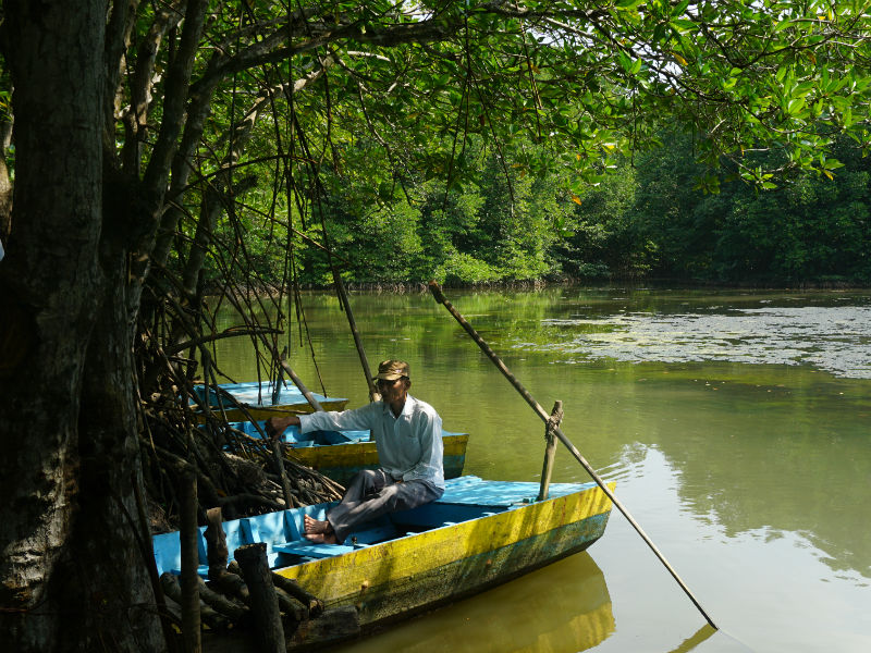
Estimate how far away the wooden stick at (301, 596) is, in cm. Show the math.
Endpoints: (273, 572), (321, 613)
Physical span ≈ 26.7 cm
Span in pixels = √((321 − 273)² + (613 − 572)²) = 63 px
Focal length ≈ 840 px
Depth = focal length × physical span ÷ span in pixels = 840 × 26.7 ÷ 63 = 356.0 cm
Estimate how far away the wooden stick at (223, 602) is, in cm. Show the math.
Endpoints: (198, 588), (245, 620)
Physical span ≈ 22.2 cm
Span in pixels = √((245 − 198)² + (620 − 588)²) = 57 px
Depth = focal length × physical span ÷ span in pixels = 840 × 22.2 ÷ 57 = 327.2 cm
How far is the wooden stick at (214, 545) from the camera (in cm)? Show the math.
Endpoints: (209, 509), (216, 582)
Physical span ≈ 31.9 cm
Span in pixels = √((216 − 209)² + (582 − 509)²) = 73 px
Depth = focal length × physical span ÷ span in pixels = 840 × 31.9 ÷ 73 = 367.1 cm
